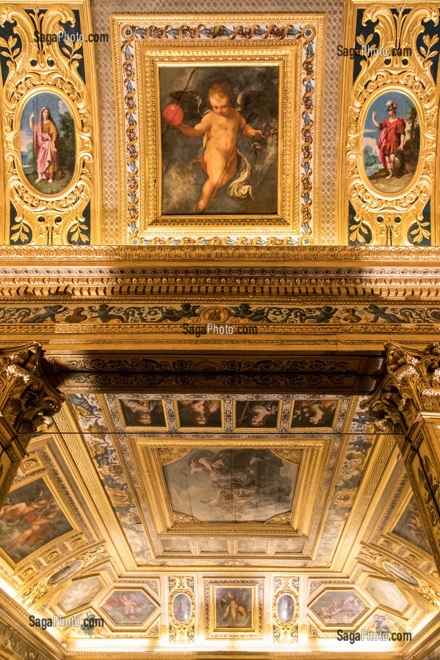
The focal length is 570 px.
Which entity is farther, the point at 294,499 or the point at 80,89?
the point at 294,499

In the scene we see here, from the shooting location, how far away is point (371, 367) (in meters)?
7.14

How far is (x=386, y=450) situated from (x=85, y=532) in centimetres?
606

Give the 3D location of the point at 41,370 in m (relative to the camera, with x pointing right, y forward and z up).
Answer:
(-2.21, 7.07, -0.50)

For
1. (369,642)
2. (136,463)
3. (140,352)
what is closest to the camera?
(140,352)

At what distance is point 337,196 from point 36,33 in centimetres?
471

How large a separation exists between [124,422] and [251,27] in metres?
6.19

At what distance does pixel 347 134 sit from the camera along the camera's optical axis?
26.8 ft

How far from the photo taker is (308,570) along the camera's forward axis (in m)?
12.6

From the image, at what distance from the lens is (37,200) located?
27.4ft

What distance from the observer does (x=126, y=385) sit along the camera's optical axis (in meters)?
7.42

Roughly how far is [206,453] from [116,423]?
1.77m

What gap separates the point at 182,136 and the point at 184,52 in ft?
3.60

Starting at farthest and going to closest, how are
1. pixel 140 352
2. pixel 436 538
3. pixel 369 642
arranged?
pixel 369 642 → pixel 140 352 → pixel 436 538

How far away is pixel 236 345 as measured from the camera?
7086mm

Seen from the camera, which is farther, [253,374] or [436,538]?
[253,374]

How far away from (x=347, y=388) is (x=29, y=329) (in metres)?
4.15

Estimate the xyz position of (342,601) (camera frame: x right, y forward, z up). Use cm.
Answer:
(281, 1315, -624)

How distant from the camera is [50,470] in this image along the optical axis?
9.95m

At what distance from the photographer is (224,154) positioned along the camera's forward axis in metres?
8.25

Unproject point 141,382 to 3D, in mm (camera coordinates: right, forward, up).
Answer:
(-1010, 7387, -678)

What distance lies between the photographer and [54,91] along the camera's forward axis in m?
8.03

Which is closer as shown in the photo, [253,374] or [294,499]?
[253,374]
